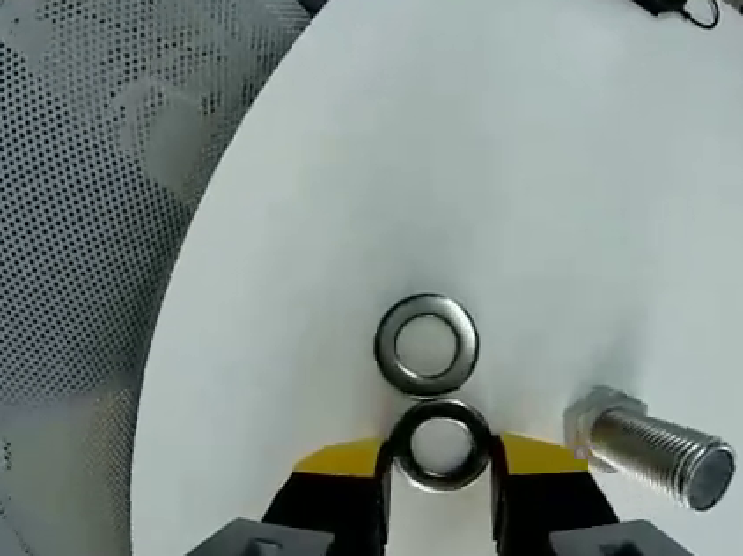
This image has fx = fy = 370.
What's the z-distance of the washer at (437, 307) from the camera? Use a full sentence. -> The distance between the lens and the washer at (437, 307) is 0.134 m.
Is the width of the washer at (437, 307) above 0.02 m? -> Yes
